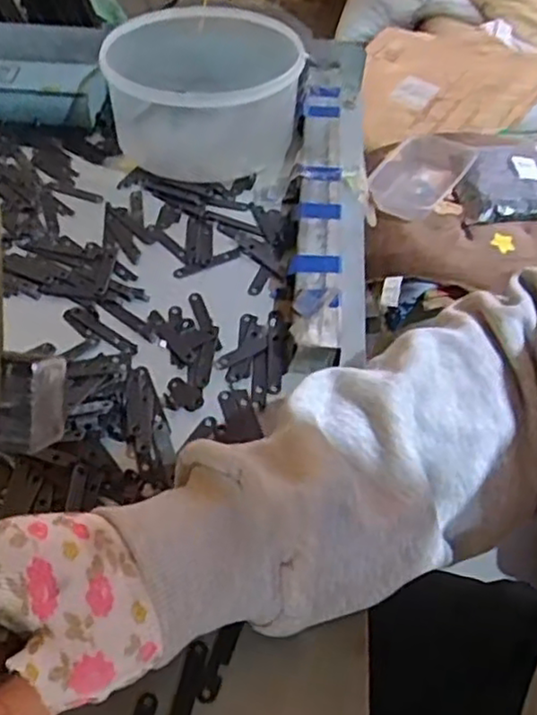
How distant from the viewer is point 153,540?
0.244 meters

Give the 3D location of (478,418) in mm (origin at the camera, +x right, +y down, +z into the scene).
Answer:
(91, 28, 300)

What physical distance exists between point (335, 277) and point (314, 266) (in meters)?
0.017

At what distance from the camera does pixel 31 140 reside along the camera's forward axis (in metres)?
0.577

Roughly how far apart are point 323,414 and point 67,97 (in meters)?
0.407

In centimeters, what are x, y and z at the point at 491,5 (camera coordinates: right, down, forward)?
(60.6, -94.6, 205.1)

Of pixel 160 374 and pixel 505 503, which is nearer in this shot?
pixel 505 503

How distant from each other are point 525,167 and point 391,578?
0.879m

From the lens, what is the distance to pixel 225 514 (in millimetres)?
257

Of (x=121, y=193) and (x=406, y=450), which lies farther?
(x=121, y=193)

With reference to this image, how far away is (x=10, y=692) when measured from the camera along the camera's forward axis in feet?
0.704

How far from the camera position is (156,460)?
36.4cm

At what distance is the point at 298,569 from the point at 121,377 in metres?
0.190

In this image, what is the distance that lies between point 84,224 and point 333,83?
0.255 metres

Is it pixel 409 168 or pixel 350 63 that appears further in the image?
pixel 409 168

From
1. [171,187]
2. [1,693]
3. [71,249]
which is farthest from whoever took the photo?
[171,187]

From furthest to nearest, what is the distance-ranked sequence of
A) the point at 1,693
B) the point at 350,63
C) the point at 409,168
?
the point at 409,168, the point at 350,63, the point at 1,693

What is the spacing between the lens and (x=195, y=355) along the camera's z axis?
41.6 centimetres

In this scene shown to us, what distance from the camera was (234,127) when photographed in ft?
1.952

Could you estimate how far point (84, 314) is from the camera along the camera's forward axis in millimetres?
436

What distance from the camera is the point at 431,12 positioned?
2.176m

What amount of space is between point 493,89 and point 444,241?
1.091 metres

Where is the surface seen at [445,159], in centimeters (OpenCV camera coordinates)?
(26.4, -29.1, 109.3)
